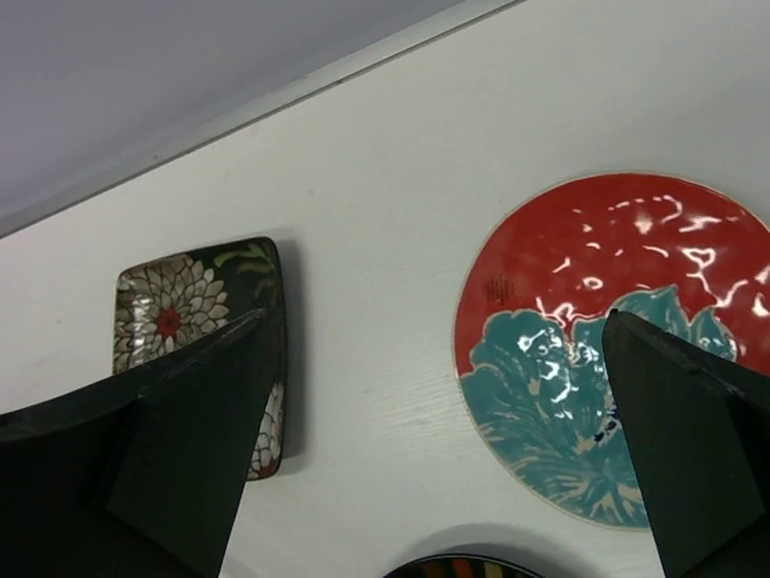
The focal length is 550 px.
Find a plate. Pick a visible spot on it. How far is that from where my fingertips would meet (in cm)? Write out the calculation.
Where the fingertips would meet: pixel (437, 320), depth ≈ 14.9 cm
Plate: pixel (658, 246), depth ≈ 34.4 cm
Ahead = object depth − fingertip depth = 34.4 − 14.9 = 19.5 cm
Right of the fingertips ≈ 14.0 cm
Down from the fingertips ≈ -1.9 cm
Distance = √(ahead² + right² + down²) = √(19.5² + 14.0² + (-1.9)²) = 24.1 cm
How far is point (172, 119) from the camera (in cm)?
56.0
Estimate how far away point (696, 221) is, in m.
0.334
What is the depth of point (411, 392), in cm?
39.9
